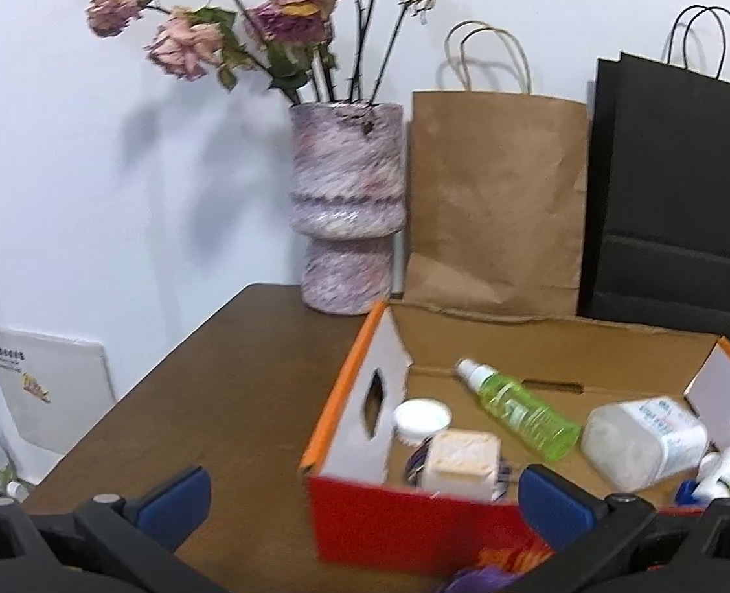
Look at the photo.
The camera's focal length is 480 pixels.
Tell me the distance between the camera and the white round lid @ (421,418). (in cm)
approximately 34.3 centimeters
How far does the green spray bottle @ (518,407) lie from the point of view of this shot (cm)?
approximately 33.8 centimeters
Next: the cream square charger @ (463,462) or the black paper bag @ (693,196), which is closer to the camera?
the cream square charger
